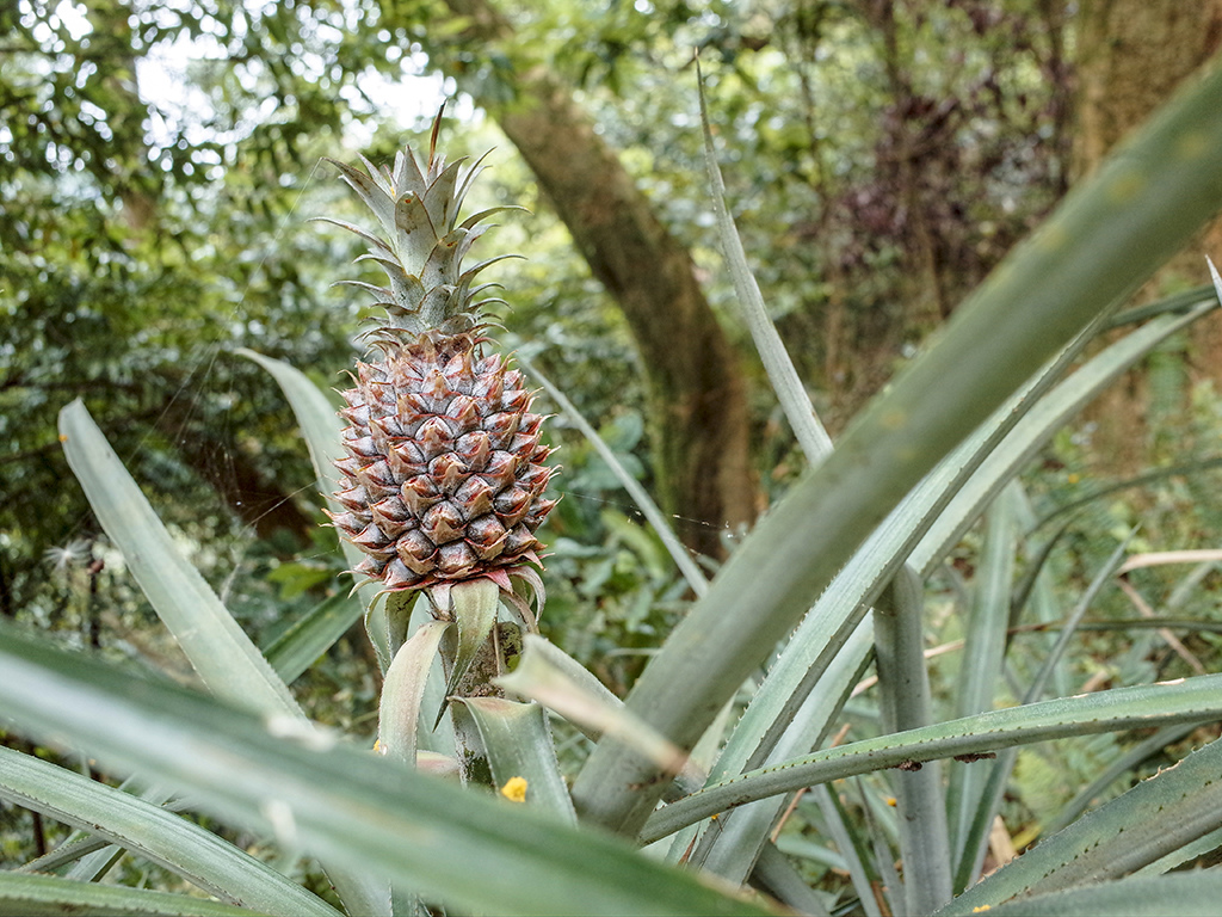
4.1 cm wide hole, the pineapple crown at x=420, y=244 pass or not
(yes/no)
no

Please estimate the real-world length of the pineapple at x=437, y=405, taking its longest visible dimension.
22.6 cm

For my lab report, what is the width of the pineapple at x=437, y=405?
9.3 cm

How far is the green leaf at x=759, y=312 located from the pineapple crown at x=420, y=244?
17.4 cm

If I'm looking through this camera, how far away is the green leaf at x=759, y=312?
55.4 cm

